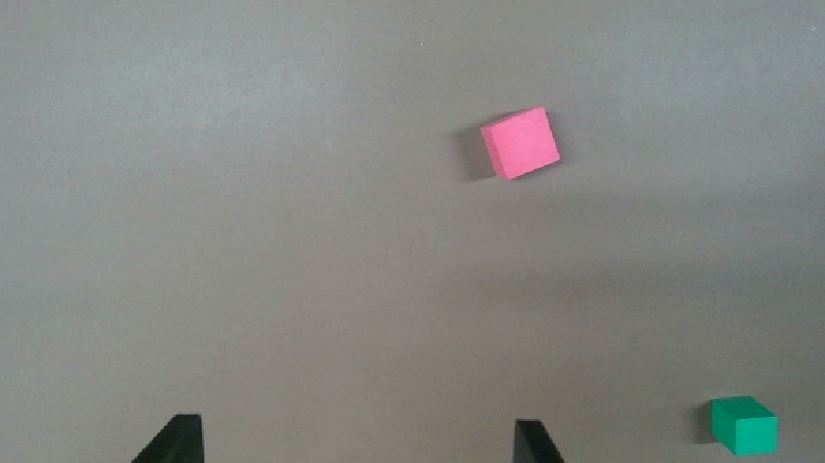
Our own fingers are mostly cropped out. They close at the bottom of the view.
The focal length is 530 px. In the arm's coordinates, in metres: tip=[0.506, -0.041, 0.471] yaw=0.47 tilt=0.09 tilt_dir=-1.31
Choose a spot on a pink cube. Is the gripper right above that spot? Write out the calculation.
Pink cube: pixel (519, 141)
Going straight down, the gripper lands at: (390, 233)
Offset right in the image ≈ 0.137 m
Offset up in the image ≈ 0.103 m
Image right, in the arm's axes = (cos(yaw), sin(yaw)) = (cos(0.47), sin(0.47)) = (0.892, 0.453)
Image up, in the arm's axes = (-sin(yaw), cos(yaw)) = (-0.453, 0.892)
Move = offset right * image right + offset up * image up = 0.137 * (0.892, 0.453) + 0.103 * (-0.453, 0.892) = (0.076, 0.154) m
Goal = tip + move = (0.506, -0.041) + (0.076, 0.154) = (0.582, 0.113) m
Length of the move = sqrt(0.076^2 + 0.154^2) = 0.172 m
Lined up (within 0.02 m)? 0.172 >= 0.02, so no
